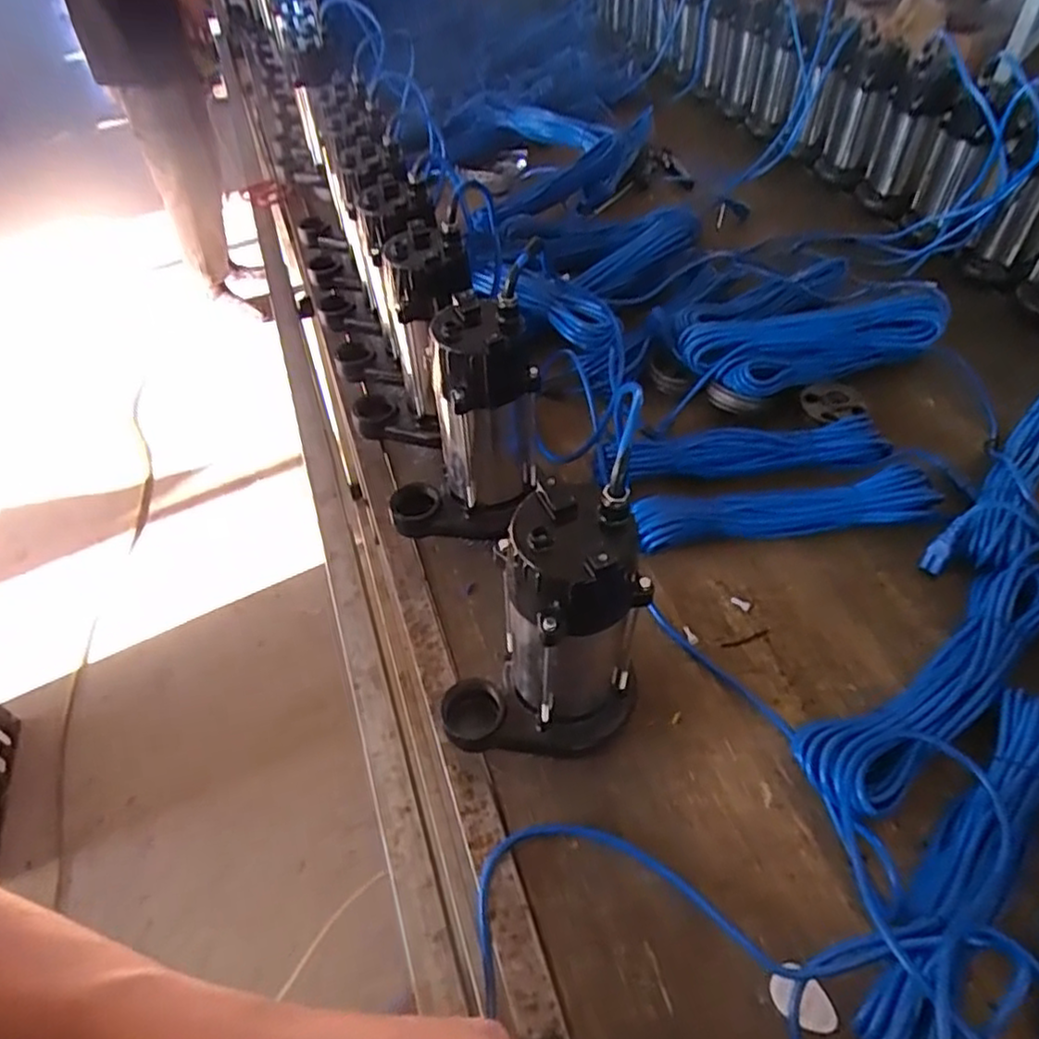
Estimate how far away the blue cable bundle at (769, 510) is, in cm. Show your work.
Edges: (637, 532), (940, 492)
Real size ≈ 34.1 cm
Size in pixels = √((940 − 637)² + (532 − 492)²) = 306 px
Focal length ≈ 690 px
Depth = focal length × real size ÷ size in pixels = 690 × 34.1 ÷ 306 = 76.9 cm
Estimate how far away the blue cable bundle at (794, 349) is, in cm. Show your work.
Edges: (677, 359), (950, 310)
Real size ≈ 36.6 cm
Size in pixels = √((950 − 677)² + (359 − 310)²) = 277 px
Depth = focal length × real size ÷ size in pixels = 690 × 36.6 ÷ 277 = 91.2 cm
